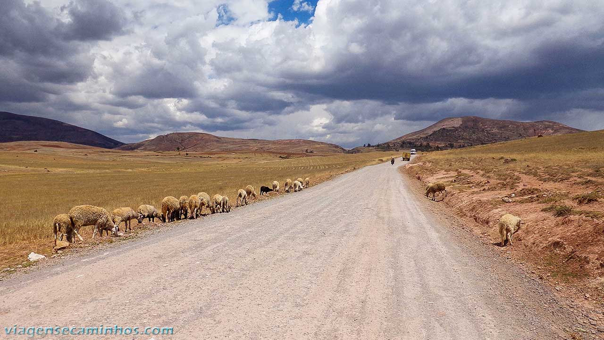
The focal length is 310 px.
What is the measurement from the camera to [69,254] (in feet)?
30.5

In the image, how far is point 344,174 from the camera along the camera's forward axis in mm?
50688

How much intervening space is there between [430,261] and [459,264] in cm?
75

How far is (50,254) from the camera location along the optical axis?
930 cm

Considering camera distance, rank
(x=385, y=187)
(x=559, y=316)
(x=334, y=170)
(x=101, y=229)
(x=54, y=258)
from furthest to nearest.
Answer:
(x=334, y=170)
(x=385, y=187)
(x=101, y=229)
(x=54, y=258)
(x=559, y=316)

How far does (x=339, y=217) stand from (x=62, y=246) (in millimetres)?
10414

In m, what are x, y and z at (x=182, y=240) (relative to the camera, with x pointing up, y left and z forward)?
(-2.39, 4.07, 10.52)

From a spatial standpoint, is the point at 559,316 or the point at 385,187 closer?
the point at 559,316

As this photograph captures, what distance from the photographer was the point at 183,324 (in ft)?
16.1

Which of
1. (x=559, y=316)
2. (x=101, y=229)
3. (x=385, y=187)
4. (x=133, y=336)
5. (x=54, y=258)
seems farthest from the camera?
(x=385, y=187)

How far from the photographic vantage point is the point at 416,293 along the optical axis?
20.5 feet

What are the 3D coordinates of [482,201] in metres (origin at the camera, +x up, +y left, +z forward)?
(-1.67, -9.45, 16.17)

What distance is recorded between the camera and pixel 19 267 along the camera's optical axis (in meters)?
8.06

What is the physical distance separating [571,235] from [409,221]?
5.63m

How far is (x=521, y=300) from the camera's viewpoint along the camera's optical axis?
6.21m

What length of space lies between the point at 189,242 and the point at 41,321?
5.27 meters

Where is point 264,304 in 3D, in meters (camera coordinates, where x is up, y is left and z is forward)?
(-2.46, 0.68, 5.65)

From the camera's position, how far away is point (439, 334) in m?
4.77

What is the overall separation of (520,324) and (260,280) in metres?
4.88

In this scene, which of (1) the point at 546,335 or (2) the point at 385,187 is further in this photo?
(2) the point at 385,187

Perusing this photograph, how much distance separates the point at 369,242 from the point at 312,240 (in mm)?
1892

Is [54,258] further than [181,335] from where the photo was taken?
Yes

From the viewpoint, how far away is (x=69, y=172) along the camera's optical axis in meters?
75.2
